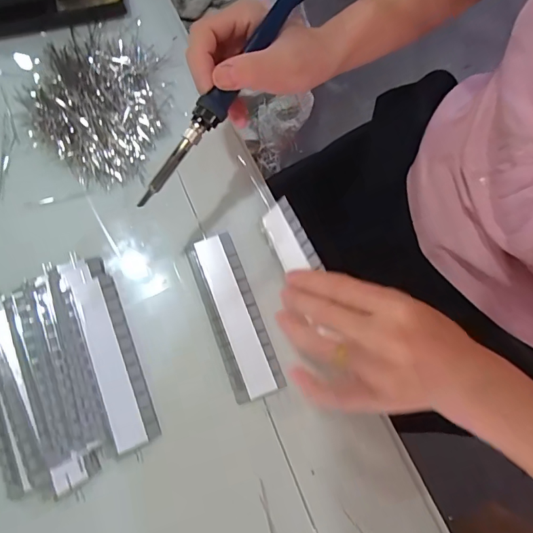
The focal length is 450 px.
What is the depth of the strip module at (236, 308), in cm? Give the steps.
Opposite edges: (206, 237), (262, 398)
Real size ~ 13.4 cm
Size in the image = sqrt((262 - 206)**2 + (398 - 237)**2) = 170 px
Depth = focal length * real size / size in the image = 450 * 13.4 / 170 = 35.5 cm
